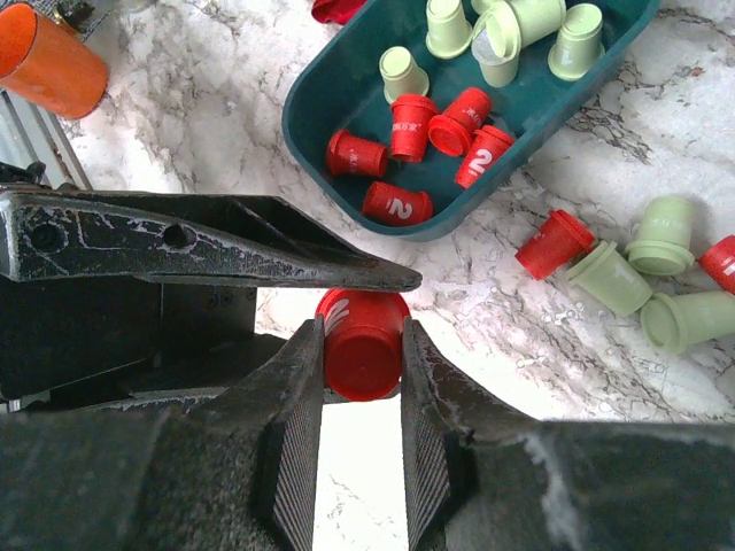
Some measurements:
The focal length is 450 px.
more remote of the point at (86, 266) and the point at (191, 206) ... The point at (191, 206)
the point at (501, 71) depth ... 320 mm
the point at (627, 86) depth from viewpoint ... 314 mm
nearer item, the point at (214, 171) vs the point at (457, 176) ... The point at (457, 176)
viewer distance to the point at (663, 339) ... 260 mm
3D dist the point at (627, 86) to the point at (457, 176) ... 135 mm
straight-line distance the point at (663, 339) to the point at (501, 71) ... 207 mm
